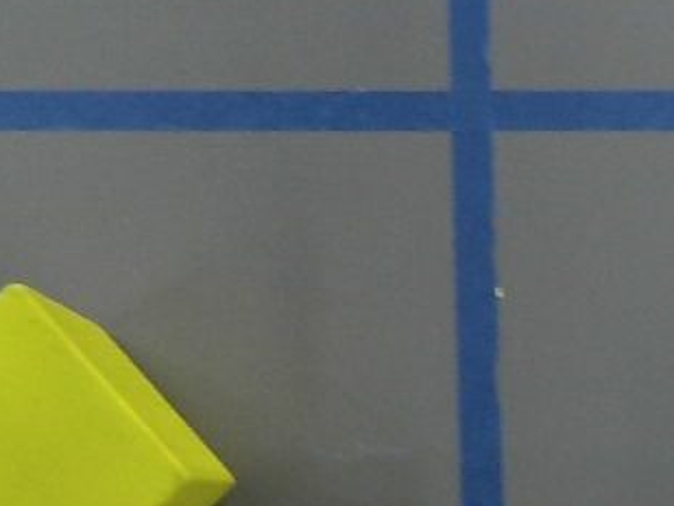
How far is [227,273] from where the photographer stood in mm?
243

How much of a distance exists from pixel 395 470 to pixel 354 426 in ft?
0.046

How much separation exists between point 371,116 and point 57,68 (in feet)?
0.254

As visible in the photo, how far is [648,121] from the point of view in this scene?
244mm

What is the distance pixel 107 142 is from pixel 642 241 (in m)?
0.130

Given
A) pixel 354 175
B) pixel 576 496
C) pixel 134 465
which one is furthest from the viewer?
pixel 354 175

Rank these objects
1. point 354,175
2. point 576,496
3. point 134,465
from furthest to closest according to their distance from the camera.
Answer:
point 354,175 → point 576,496 → point 134,465

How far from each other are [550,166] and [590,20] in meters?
0.038

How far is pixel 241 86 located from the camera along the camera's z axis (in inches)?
9.98

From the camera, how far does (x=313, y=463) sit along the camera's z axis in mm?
231

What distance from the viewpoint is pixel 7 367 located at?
0.188m

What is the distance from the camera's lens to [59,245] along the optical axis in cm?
24.7

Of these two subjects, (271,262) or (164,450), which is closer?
(164,450)

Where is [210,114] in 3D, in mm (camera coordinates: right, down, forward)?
(-30, -33, 251)

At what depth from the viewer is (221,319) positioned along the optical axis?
24.0cm

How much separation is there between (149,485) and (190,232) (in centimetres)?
8.0

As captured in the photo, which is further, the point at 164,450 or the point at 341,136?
the point at 341,136

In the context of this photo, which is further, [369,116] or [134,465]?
[369,116]

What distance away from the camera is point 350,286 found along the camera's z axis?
240 millimetres

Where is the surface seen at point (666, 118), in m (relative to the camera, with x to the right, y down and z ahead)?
(0.079, -0.032, 0.244)

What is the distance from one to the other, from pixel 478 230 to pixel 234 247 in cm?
5.8

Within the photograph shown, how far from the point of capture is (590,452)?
0.746 ft

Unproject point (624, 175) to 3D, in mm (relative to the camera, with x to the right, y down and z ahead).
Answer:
(69, -19, 241)
